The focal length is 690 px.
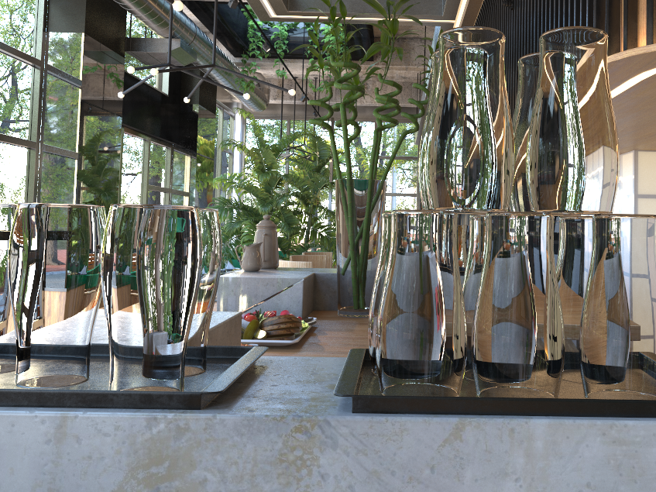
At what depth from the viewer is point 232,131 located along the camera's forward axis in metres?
15.0

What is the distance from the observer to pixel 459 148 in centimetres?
74

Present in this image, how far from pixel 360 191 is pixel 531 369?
187 centimetres

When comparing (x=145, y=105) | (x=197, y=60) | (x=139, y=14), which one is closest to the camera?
(x=139, y=14)

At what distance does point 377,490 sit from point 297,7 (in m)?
2.58

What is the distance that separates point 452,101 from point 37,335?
0.53 meters

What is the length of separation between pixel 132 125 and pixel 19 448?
8977 millimetres

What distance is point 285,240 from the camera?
11.4m

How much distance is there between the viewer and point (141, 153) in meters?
10.0

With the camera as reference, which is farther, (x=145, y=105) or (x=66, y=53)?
(x=145, y=105)

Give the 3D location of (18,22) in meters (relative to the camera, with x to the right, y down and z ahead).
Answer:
(-2.91, -2.13, 6.77)

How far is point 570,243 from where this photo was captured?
848 millimetres

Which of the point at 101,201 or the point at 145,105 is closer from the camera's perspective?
the point at 101,201

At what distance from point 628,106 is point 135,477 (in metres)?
3.18

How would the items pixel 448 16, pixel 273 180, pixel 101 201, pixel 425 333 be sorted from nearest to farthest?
1. pixel 425 333
2. pixel 448 16
3. pixel 101 201
4. pixel 273 180

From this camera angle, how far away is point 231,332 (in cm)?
146

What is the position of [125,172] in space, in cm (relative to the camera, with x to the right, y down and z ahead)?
(-267, -100, 952)

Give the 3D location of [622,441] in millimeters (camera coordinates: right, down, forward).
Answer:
(296, 197, 679)

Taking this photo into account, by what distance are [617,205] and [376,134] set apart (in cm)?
358

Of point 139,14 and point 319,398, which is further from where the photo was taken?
point 139,14

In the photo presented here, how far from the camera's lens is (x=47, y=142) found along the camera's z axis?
7.18 meters

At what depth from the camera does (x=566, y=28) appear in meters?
0.72

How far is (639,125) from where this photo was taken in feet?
12.6
